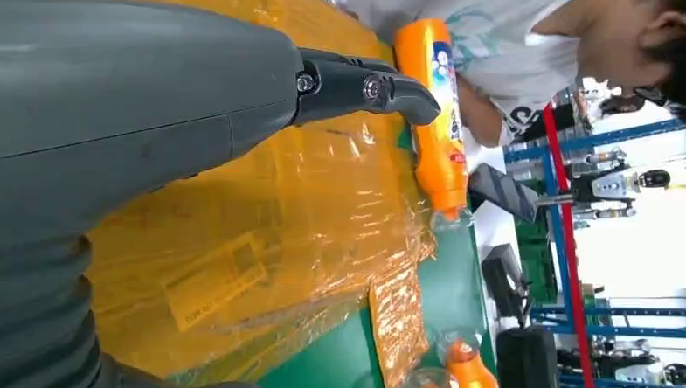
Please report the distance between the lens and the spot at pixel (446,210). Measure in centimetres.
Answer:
51 centimetres
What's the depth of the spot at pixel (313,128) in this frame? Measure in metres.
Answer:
0.34 metres
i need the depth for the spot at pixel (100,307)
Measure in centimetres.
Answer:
18 centimetres
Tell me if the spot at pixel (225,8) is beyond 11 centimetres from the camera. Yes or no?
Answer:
yes
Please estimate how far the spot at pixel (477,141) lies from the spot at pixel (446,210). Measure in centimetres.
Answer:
43 centimetres
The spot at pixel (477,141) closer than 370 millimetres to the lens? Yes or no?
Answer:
no
